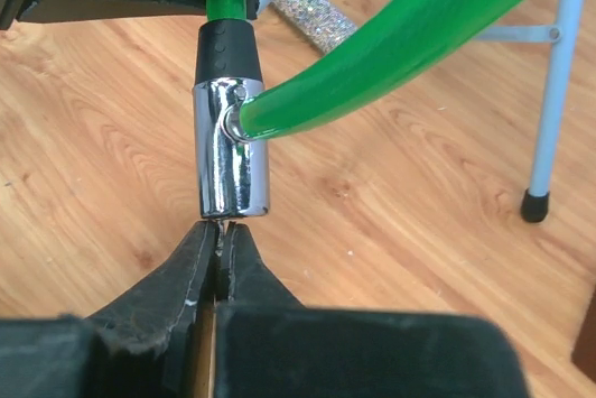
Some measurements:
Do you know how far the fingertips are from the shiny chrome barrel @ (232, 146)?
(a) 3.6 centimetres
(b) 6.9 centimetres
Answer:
(a) 3.6 centimetres
